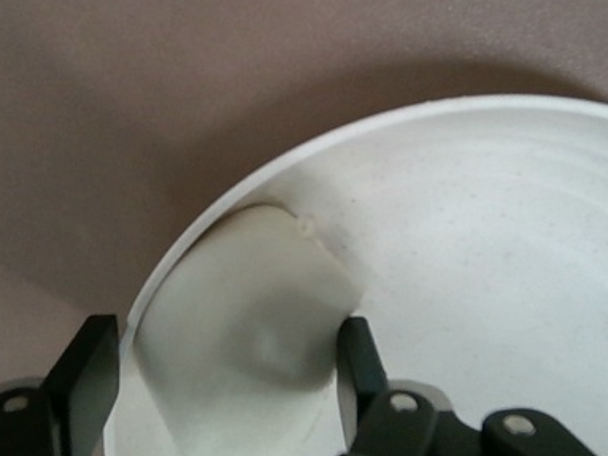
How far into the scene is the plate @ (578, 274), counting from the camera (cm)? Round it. 17 cm
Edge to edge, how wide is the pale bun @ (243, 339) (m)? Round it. 0.06 m
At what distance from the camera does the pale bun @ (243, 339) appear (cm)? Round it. 14 cm
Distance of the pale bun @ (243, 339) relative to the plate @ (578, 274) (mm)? 94 mm
